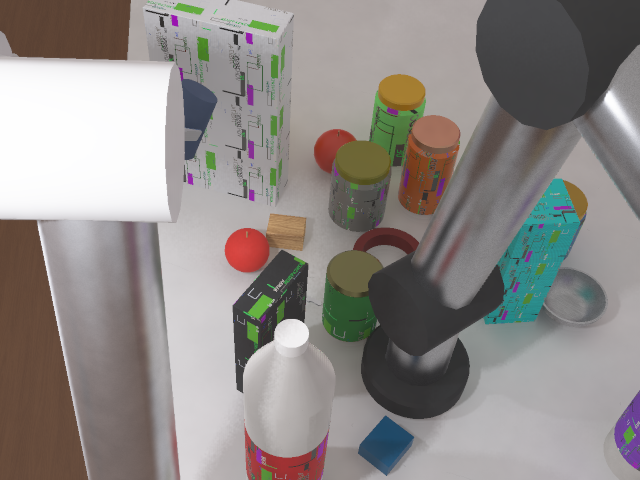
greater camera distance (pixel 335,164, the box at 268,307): Pixel 335,164
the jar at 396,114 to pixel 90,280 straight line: 30.0 inches
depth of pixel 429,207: 47.3 inches
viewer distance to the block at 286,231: 45.0 inches
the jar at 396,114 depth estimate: 47.0 inches
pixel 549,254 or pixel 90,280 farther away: Pixel 549,254
